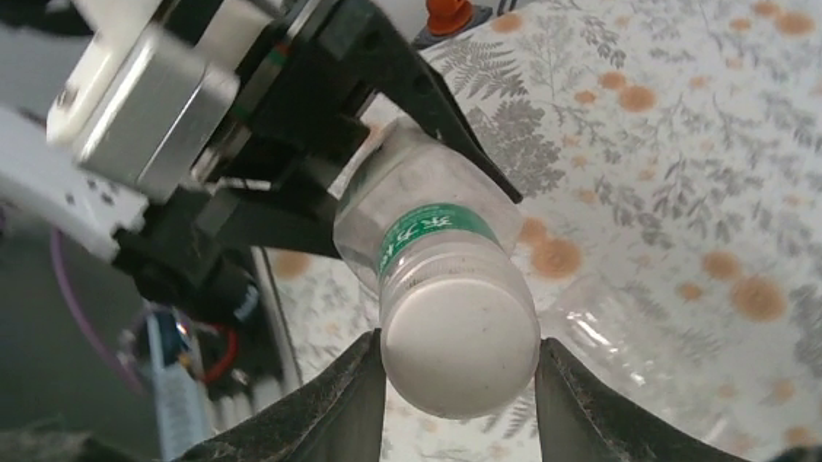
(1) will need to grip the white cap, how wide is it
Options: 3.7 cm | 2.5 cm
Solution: 3.7 cm
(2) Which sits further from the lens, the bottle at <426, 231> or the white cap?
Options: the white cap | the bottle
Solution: the bottle
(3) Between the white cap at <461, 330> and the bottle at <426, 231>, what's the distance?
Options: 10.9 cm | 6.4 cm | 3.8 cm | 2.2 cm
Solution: 3.8 cm
